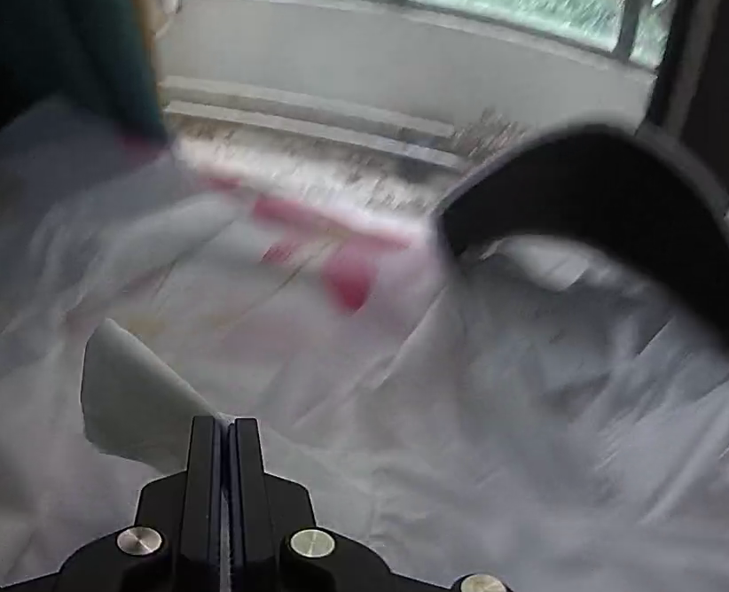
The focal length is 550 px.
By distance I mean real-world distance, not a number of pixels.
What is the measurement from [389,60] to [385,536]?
1657 millimetres

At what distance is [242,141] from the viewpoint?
70.55 inches

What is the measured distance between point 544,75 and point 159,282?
1548 millimetres

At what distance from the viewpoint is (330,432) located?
0.744 feet

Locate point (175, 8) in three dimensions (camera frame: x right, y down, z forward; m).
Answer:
(-0.617, -1.033, 1.670)

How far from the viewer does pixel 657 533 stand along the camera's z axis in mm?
198

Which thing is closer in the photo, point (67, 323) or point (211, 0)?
point (67, 323)

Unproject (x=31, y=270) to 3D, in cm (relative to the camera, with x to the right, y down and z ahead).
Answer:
(-18.9, -1.5, 27.2)

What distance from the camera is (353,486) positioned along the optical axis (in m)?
0.202

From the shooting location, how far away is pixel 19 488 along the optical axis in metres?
0.174

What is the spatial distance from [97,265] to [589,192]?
29.1 centimetres

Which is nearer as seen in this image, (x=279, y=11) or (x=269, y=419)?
(x=269, y=419)

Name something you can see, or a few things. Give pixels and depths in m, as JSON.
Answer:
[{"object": "white shirt", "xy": [139, 402], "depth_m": 0.145}]

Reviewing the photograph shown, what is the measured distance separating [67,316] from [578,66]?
1.613 meters

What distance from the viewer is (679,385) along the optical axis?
266 mm

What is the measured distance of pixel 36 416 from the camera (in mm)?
194

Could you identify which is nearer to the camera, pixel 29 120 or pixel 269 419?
pixel 269 419

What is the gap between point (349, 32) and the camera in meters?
1.601
